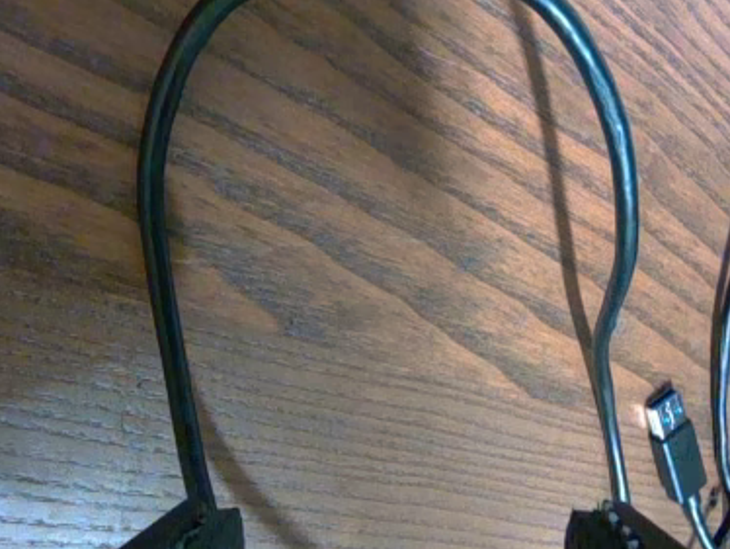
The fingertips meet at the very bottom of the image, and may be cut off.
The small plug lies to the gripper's right.
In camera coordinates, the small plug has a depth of 22 centimeters.
